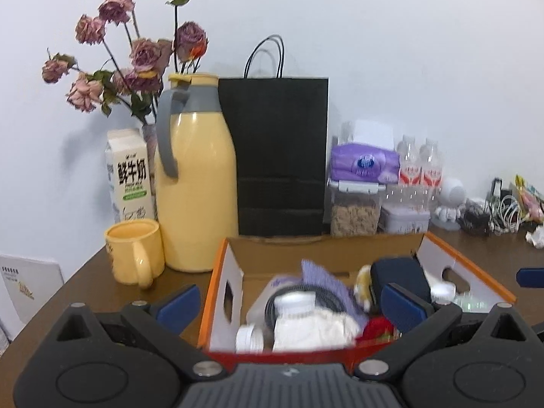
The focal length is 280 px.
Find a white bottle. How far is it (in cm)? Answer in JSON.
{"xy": [295, 311], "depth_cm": 26.1}
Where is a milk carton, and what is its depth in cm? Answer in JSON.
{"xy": [127, 174], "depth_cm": 46.2}
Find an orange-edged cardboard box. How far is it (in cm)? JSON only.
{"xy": [438, 245], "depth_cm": 40.2}
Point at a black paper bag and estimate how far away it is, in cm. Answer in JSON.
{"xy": [281, 156], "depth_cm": 54.4}
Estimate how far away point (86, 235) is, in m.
0.668
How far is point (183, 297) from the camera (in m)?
0.118
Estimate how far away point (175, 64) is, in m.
0.424
